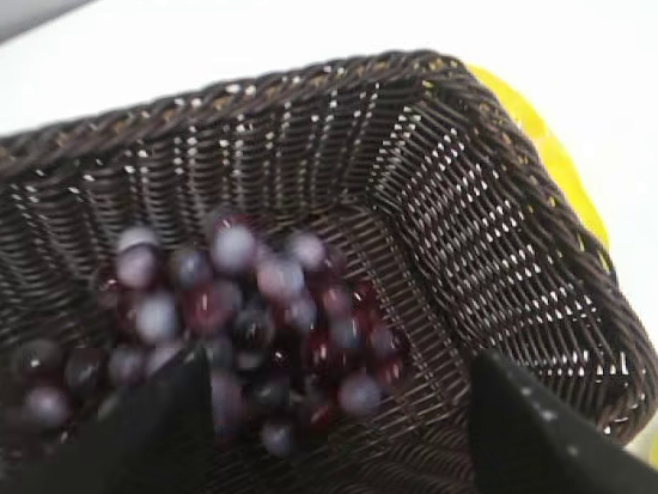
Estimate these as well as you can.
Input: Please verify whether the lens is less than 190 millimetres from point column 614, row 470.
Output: Yep.
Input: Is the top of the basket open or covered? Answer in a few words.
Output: Open at the top
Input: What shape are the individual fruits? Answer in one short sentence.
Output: The individual fruits are round.
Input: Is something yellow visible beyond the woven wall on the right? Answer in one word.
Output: Yes
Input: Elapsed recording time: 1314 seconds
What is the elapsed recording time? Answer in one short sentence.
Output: The elapsed recording time is 1314 seconds.
